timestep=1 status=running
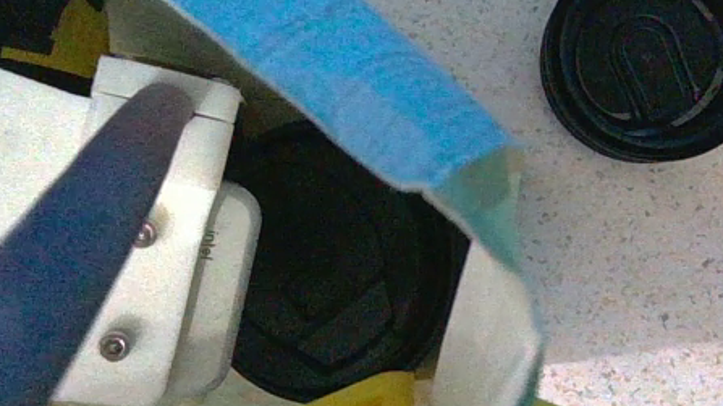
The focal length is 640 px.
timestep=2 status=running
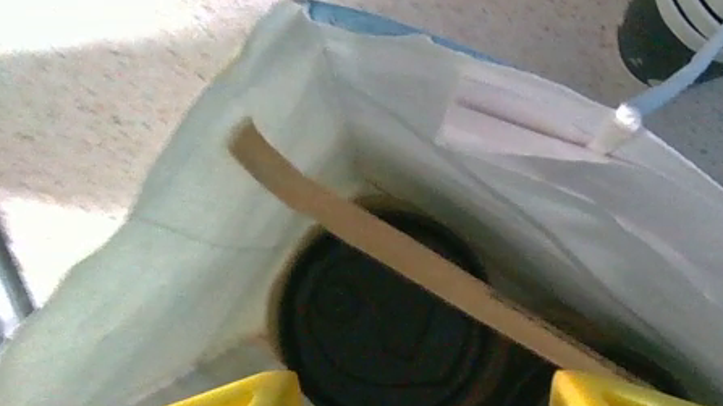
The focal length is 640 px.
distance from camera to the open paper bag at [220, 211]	0.151m
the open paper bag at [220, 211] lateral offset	0.048m left
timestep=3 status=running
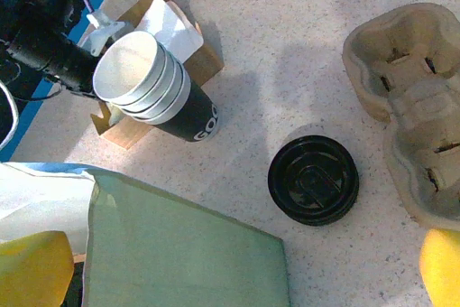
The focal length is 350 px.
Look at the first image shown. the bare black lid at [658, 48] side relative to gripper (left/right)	right
